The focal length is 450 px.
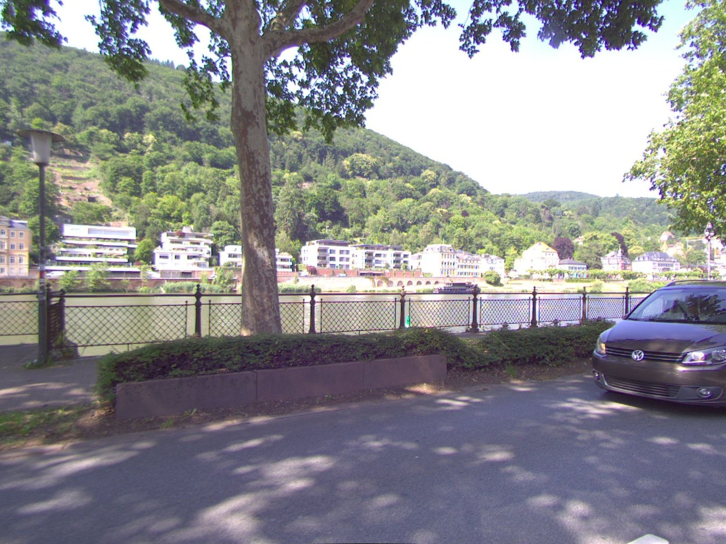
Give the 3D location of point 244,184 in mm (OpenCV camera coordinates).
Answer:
(-1945, -1380, 7370)

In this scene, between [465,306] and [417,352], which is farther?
[465,306]

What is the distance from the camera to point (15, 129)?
746cm

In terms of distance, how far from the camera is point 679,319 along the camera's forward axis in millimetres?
5939

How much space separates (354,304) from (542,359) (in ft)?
14.9

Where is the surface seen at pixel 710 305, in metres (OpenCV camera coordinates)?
(6.07, 0.56, 7.72)

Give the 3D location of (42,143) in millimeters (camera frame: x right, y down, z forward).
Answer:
(-5291, -2048, 7458)

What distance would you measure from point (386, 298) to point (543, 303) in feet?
19.7

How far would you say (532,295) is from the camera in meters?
13.9

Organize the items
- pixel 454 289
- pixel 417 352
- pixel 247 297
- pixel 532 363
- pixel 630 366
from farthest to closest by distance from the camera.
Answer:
pixel 454 289, pixel 532 363, pixel 247 297, pixel 417 352, pixel 630 366

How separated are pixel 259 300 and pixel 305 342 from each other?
183cm

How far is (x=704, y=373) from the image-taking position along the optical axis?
5286 millimetres

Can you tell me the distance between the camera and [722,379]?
5.23 metres

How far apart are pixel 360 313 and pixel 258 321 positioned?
3.93 m

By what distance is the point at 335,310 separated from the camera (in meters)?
10.6

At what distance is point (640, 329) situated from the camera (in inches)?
231

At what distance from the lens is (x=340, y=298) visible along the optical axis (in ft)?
35.1

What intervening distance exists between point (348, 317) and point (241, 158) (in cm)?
470

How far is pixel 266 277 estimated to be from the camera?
7.48 metres

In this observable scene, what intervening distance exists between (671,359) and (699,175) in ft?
73.8

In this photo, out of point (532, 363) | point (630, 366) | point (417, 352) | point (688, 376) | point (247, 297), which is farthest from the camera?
point (532, 363)

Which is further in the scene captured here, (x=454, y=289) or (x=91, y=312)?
(x=454, y=289)

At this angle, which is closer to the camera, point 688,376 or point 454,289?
point 688,376
